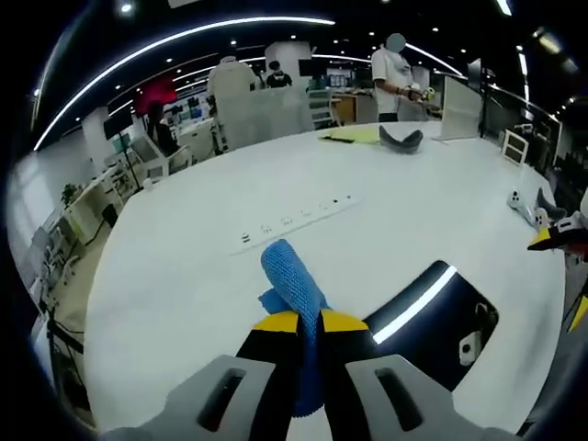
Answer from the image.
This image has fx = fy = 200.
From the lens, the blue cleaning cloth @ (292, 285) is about 11.5 centimetres away.
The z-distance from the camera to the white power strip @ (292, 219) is 37.1 centimetres.
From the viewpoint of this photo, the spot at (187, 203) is 47.3 centimetres away.
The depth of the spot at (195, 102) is 414.1 centimetres.
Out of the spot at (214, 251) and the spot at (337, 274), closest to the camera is the spot at (337, 274).
